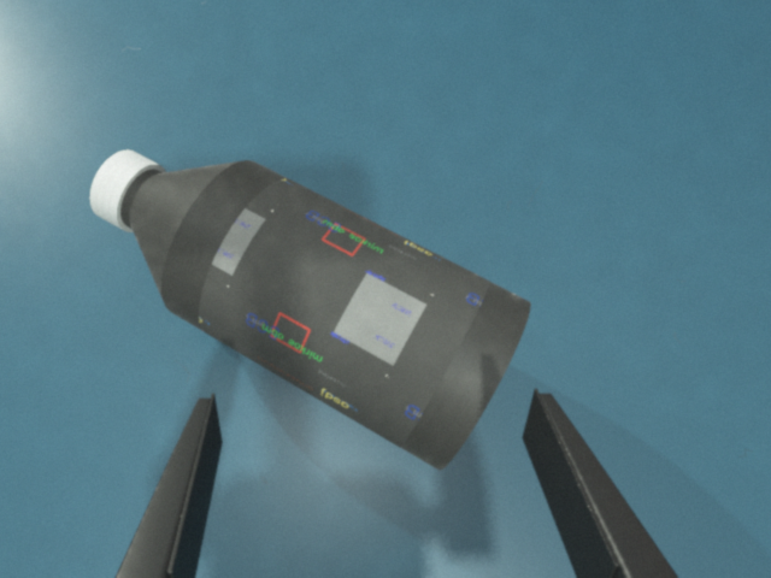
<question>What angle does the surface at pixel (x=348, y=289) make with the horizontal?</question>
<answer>5°</answer>
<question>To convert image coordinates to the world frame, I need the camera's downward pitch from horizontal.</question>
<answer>69°</answer>
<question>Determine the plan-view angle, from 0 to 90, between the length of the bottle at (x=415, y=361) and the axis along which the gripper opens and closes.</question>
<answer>31°</answer>
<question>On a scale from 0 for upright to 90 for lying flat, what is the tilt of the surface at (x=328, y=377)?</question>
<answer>32°</answer>
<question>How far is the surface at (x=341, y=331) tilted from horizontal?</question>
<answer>28°</answer>
